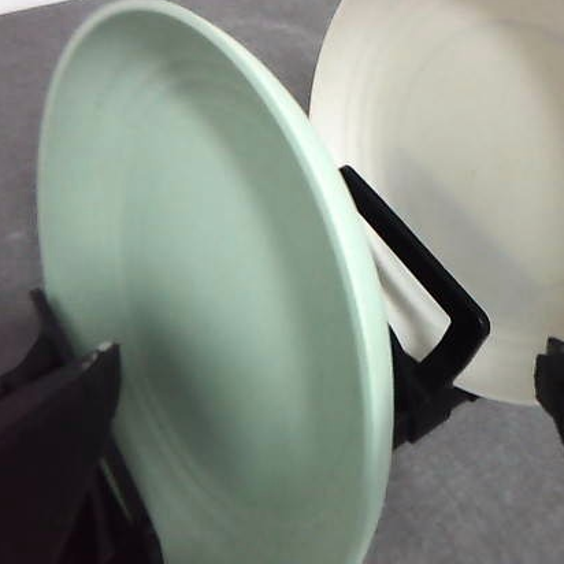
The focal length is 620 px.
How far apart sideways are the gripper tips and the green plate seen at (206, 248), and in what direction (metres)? Estimate: 0.046 m left.
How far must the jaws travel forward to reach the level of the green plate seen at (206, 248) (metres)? Close to 0.094 m.
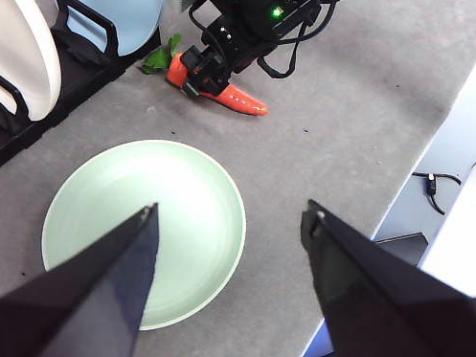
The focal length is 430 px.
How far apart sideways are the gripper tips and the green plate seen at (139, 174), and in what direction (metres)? Estimate: 0.105 m left.
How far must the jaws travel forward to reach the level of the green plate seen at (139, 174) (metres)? Close to 0.329 m.
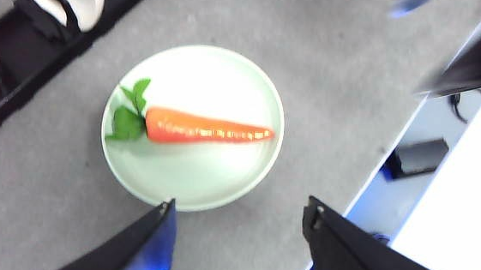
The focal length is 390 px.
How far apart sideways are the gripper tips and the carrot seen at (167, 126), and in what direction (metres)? Estimate: 0.080 m left.
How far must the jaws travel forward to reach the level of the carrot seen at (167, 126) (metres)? Close to 0.284 m.
